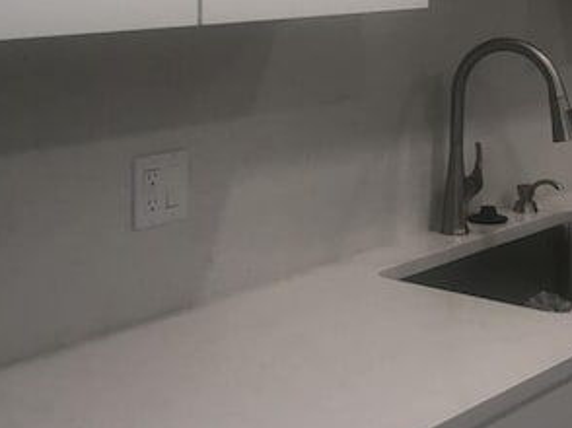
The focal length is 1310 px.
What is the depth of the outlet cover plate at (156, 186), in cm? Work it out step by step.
Opposite edges: (160, 153), (160, 226)
Actual span ≈ 11.2 cm
Span in the image = 226 - 153 = 73 px
Distance = focal length * actual span / span in the image = 1310 * 11.2 / 73 = 201.0 cm
